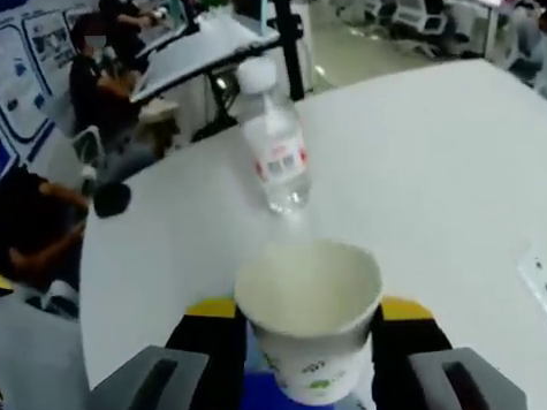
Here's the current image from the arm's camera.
point 390,107 compared to point 427,9, nearer ... Point 390,107
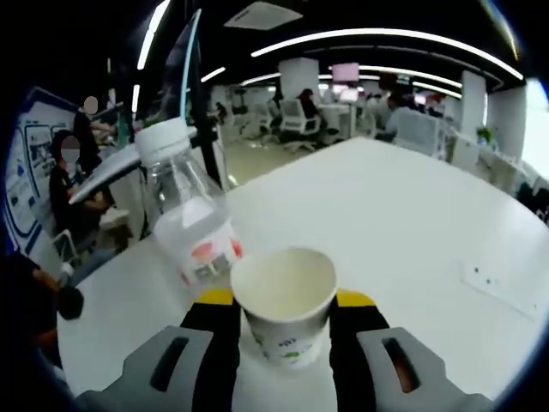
point 346,85 compared to point 214,70, nearer ... Point 346,85
